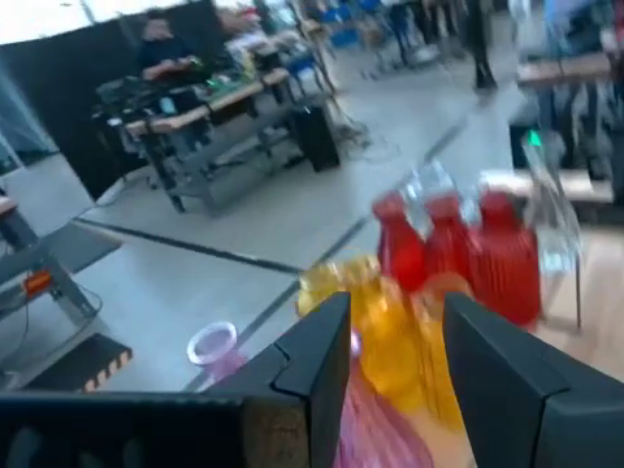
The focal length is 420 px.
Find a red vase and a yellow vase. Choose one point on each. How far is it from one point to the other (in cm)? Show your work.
Red vase: at (401, 242), depth ≈ 43.6 cm
Yellow vase: at (446, 408), depth ≈ 30.3 cm
Offset across the image ≈ 12.1 cm
Depth offset = 43.6 − 30.3 = 13.3 cm
Distance = √(offset across the image² + depth offset²) = √(12.1² + 13.3²) = 18.0 cm
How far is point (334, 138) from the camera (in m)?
3.815
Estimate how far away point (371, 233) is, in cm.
270.1
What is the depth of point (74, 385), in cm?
216.9
